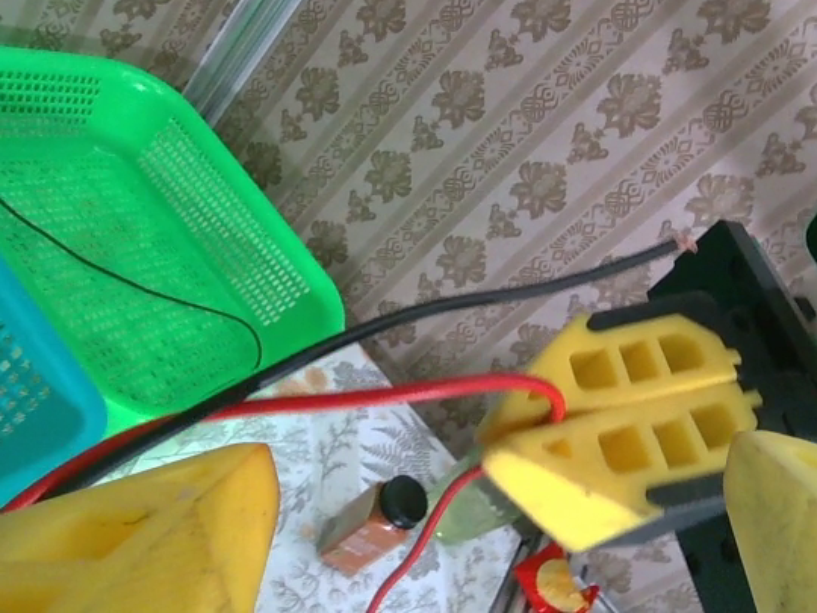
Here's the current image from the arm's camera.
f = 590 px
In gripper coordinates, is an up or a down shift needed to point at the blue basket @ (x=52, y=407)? down
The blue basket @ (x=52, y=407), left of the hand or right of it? left
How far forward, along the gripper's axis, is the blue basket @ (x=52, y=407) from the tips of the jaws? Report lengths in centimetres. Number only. 21.4
